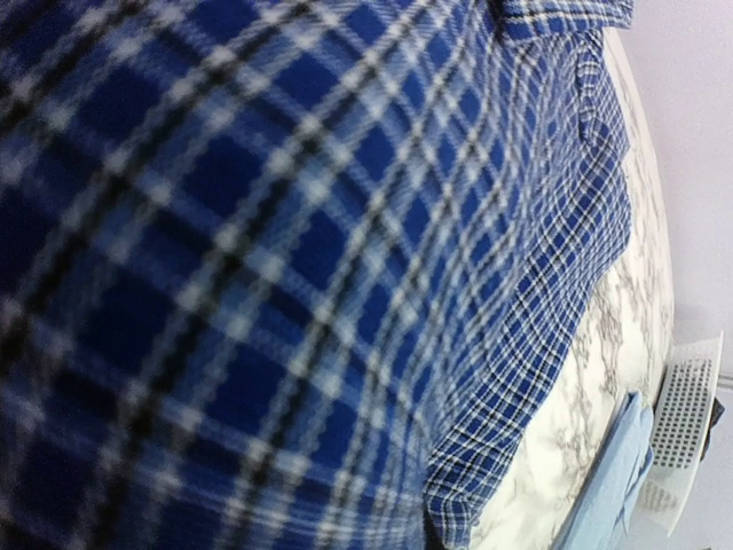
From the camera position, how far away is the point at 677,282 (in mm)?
559

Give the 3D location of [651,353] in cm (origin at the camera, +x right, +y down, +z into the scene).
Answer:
(37.7, 9.6, 42.7)

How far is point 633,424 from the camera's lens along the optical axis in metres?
0.289

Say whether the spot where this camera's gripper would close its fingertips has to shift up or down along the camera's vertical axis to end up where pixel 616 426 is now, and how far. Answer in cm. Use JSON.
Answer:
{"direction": "down", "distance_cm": 8.3}

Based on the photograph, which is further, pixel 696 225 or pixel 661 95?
pixel 696 225

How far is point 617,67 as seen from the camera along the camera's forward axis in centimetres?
28.8

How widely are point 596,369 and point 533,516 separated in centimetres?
11.7

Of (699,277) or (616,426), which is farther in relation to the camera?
(699,277)

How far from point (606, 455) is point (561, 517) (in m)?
0.073

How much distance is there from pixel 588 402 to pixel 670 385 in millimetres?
479

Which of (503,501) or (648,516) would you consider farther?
(648,516)

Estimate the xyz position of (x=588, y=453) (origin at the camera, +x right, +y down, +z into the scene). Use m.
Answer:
(0.182, 0.145, 0.272)

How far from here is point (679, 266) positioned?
53.2 centimetres

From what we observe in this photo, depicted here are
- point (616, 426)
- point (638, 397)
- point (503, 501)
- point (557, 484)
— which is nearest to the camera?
point (503, 501)

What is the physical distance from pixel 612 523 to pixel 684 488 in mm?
233

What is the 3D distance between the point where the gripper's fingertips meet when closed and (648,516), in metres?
0.776

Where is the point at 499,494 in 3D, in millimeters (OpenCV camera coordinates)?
(65, 110, 173)

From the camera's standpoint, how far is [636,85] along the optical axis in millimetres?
362

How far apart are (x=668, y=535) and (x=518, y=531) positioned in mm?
615

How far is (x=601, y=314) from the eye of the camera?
0.816ft

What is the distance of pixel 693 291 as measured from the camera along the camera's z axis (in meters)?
0.550

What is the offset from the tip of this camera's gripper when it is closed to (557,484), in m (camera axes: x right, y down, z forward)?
(0.131, 0.092, 0.138)

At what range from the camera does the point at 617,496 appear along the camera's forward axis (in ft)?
0.925

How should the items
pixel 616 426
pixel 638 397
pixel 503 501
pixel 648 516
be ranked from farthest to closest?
pixel 648 516 → pixel 638 397 → pixel 616 426 → pixel 503 501

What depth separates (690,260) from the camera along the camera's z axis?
508 mm

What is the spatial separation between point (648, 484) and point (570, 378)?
47.3 centimetres
